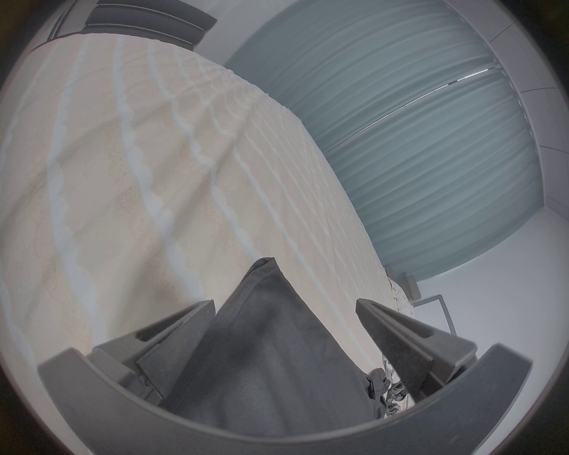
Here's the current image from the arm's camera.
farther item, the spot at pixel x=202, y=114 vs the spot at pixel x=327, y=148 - the spot at pixel x=327, y=148
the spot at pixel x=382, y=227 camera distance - 1.33 m
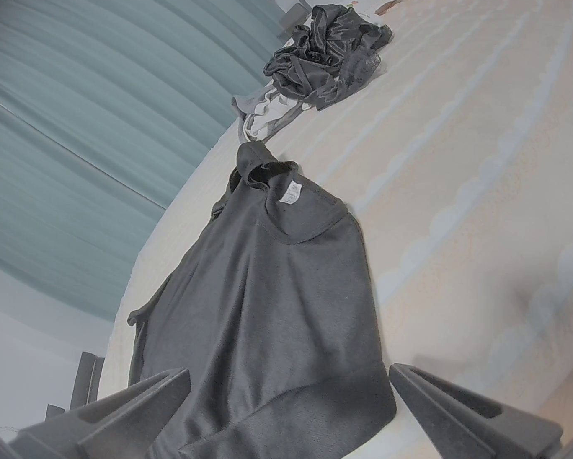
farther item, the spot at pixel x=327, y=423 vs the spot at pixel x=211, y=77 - the spot at pixel x=211, y=77
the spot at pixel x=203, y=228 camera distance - 0.47 m
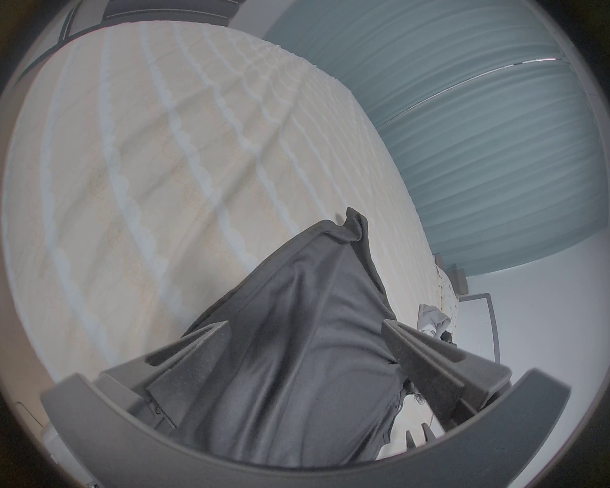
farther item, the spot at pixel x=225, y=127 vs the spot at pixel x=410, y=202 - the spot at pixel x=410, y=202
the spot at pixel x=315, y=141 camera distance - 0.30 m
